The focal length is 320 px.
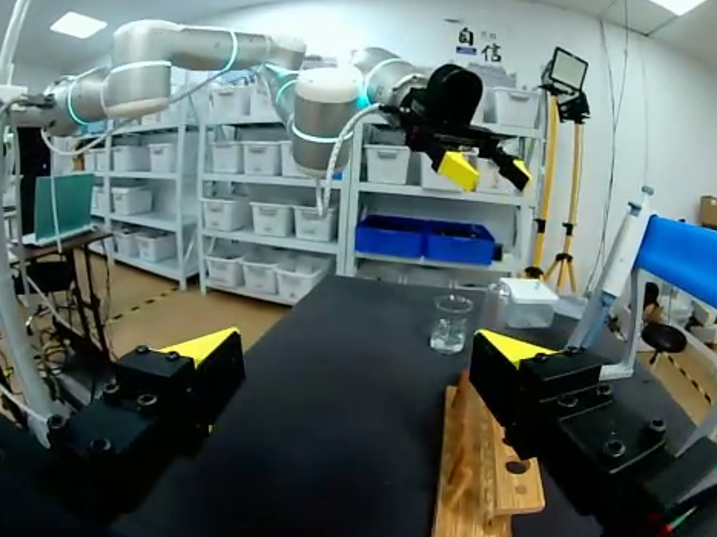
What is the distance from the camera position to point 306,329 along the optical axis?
0.58 m

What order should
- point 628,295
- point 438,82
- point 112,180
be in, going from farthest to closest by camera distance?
point 112,180, point 628,295, point 438,82

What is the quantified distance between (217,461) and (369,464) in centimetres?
15.6

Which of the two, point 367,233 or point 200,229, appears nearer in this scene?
point 367,233

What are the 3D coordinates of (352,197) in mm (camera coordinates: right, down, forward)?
(-38, -440, 1970)

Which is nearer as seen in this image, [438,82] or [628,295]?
[438,82]

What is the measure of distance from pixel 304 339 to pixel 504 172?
40.5 cm

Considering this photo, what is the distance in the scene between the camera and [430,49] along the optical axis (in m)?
2.02

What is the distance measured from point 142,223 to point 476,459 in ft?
10.26

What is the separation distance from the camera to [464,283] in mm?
2236

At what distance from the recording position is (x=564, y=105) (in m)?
1.64

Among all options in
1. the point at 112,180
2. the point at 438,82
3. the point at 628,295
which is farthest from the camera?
the point at 112,180

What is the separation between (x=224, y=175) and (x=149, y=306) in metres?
1.17

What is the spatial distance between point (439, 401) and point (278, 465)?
0.22m

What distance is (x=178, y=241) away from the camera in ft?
7.74

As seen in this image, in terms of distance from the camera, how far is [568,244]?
70.12 inches

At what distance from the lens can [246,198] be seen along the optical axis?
2.41m

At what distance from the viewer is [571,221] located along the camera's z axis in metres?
1.77

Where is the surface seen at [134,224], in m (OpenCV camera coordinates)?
(-2.421, -0.381, 2.871)

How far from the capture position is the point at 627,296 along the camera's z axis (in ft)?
6.90

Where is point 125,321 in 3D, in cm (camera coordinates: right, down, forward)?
(-161.6, 43.5, 182.0)

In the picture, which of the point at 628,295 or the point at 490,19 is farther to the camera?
the point at 628,295

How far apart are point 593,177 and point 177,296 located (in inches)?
136.09
